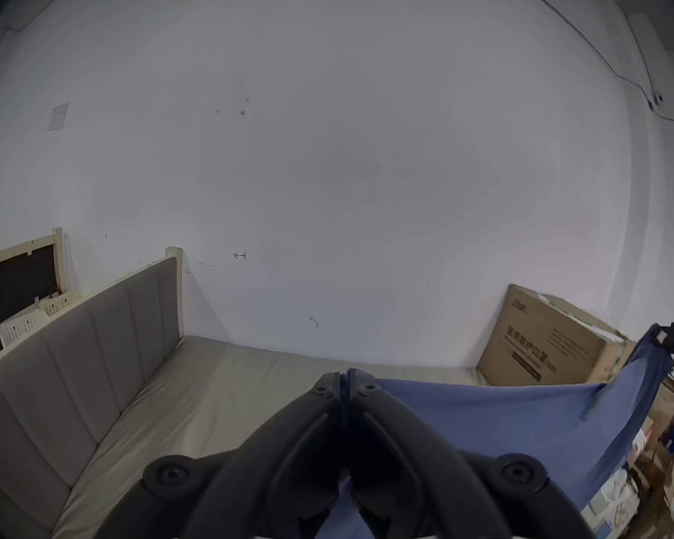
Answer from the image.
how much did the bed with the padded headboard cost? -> can't tell from the photo
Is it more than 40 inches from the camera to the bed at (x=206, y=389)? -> no
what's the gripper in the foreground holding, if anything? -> a blue cloth
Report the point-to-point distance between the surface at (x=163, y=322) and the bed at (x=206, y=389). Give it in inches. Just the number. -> 11.8
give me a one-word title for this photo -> bedroom
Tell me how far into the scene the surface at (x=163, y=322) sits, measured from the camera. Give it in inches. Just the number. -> 29.9
